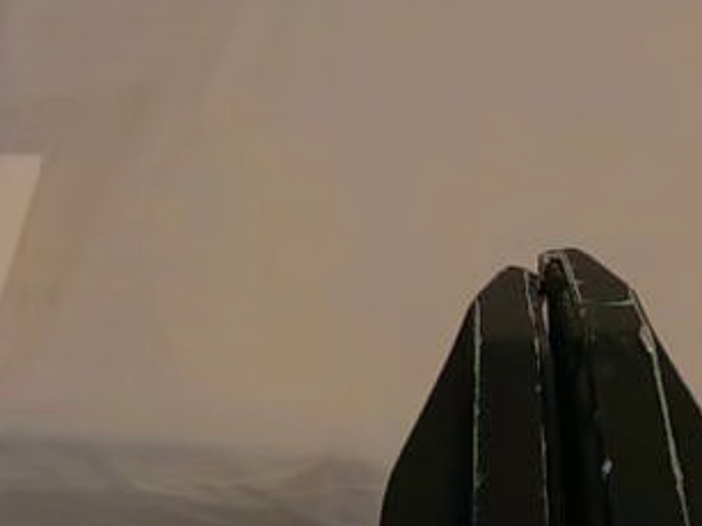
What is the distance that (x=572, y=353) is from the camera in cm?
8.2

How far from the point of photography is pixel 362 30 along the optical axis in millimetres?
555

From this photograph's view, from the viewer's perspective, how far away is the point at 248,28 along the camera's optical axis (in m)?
0.57

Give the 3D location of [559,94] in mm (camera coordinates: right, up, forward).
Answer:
(115, 93, 510)

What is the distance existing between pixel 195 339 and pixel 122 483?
2.86 inches

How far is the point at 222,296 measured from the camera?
0.48 meters

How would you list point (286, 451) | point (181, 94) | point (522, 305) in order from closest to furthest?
point (522, 305) → point (286, 451) → point (181, 94)

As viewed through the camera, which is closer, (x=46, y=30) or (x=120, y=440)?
(x=120, y=440)

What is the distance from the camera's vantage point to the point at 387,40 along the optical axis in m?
0.55

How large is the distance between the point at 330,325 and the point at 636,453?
391mm

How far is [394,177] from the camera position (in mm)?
498

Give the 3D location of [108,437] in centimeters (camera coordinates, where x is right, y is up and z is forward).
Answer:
(-11.0, -8.0, 45.9)

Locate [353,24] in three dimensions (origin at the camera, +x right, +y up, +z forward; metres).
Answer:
(0.002, 0.143, 0.560)

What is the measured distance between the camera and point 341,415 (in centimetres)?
43.9

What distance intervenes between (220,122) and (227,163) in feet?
0.10

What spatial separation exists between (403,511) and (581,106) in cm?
45.8

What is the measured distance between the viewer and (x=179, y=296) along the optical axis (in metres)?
0.48

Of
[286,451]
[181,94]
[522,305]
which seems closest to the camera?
[522,305]

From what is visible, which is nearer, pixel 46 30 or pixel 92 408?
pixel 92 408

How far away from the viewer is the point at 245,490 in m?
0.44

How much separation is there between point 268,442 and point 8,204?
0.21 meters

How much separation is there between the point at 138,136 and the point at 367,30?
14.3 cm
